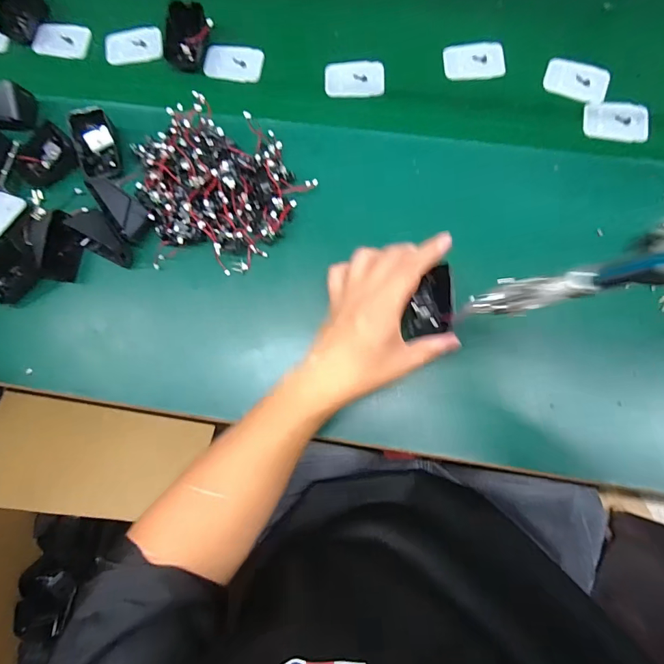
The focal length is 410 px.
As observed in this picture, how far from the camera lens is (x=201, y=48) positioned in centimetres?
49.3

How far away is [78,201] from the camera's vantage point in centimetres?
47.3

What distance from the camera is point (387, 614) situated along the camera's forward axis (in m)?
0.273

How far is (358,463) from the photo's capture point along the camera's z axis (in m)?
0.565

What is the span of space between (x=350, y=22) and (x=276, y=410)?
47.0 centimetres

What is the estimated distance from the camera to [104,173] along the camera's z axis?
477 millimetres

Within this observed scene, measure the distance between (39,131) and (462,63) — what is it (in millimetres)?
492

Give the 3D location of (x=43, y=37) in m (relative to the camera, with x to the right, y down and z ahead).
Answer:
(-0.361, -0.369, 0.514)

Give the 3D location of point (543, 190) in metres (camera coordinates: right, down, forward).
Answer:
(0.243, -0.163, 0.473)

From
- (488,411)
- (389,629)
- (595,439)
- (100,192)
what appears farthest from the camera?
(488,411)

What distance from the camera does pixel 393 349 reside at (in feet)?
1.175

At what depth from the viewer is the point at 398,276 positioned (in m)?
0.347

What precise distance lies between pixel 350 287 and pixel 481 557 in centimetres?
25.1

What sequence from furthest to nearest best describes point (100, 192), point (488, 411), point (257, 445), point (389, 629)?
1. point (488, 411)
2. point (100, 192)
3. point (257, 445)
4. point (389, 629)

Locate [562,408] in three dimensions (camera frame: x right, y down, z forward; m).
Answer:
(0.274, 0.091, 0.489)

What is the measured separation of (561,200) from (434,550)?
0.399 meters

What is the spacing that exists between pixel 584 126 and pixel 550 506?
1.454 ft

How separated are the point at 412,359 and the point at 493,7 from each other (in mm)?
440

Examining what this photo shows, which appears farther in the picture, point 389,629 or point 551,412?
point 551,412

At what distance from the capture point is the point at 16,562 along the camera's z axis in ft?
2.050

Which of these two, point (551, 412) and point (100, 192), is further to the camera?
point (551, 412)

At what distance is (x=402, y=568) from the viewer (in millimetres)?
328
